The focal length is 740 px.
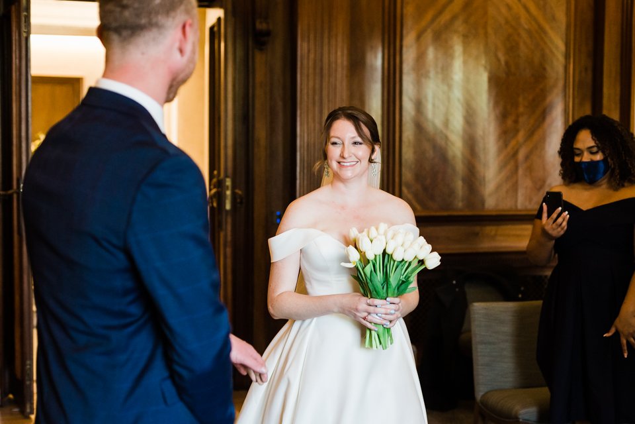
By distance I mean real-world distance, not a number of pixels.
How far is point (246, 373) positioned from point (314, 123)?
128 inches

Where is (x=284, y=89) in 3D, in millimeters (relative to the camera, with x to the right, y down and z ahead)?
(-221, -822, 5004)

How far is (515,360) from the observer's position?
11.6 feet

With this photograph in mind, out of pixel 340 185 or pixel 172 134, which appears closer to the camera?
pixel 340 185

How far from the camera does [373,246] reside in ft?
7.93

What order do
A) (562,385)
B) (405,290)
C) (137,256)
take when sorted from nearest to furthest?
(137,256)
(405,290)
(562,385)

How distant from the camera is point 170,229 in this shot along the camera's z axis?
1254 mm

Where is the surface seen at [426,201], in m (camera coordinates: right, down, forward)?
(0.74, -0.07, 5.05)

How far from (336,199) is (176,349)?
1.62 m

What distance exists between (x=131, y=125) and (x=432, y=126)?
391 cm

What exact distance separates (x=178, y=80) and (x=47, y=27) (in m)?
7.90

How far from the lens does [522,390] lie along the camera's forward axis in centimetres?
348

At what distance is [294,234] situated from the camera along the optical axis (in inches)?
107

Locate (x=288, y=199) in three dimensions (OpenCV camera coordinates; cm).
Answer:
(-20, -8, 503)

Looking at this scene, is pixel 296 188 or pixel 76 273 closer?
pixel 76 273

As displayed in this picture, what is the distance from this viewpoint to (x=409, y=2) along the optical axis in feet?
16.3

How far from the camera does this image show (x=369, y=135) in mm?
2836

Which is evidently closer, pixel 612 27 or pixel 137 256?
pixel 137 256

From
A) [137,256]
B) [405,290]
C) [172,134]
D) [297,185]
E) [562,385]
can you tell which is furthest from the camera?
[172,134]

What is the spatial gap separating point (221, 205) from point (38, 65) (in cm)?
539

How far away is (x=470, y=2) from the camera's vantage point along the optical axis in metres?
5.07

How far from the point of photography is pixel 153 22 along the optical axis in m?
1.33

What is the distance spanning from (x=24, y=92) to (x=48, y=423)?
3592mm
